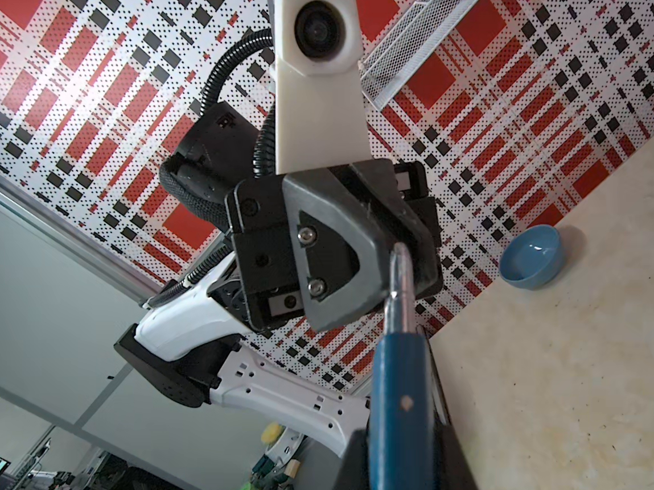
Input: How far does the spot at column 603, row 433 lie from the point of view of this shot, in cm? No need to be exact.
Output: Somewhere near 38 cm.
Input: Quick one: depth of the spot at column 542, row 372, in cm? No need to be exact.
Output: The camera is 49 cm from the spot at column 542, row 372.
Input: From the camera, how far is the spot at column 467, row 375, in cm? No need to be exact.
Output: 61 cm from the camera.
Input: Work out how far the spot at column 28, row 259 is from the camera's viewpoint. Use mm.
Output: The depth is 808 mm.
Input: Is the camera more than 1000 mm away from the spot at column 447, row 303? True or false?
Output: False
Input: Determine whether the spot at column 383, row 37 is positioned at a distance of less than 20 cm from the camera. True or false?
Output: False
